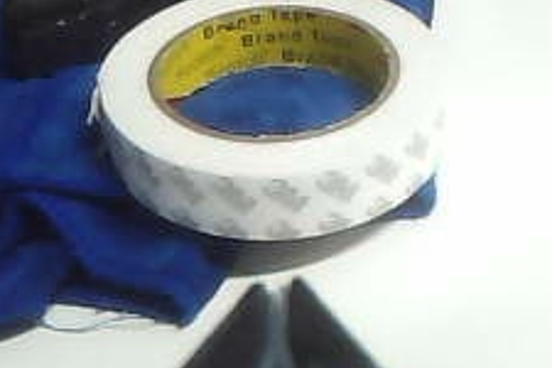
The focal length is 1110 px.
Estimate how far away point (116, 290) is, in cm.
35.5
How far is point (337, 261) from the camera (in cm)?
35.1
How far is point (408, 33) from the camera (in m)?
0.372
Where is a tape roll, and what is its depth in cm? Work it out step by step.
Position in the image: (327, 180)
Opposite edges: (104, 137), (437, 89)
Apparent size = sqrt((437 - 104)^2 + (137 - 89)^2) = 336 px
Real size ≈ 10.6 cm
Distance = focal length * real size / apparent size = 1110 * 10.6 / 336 = 35.0 cm
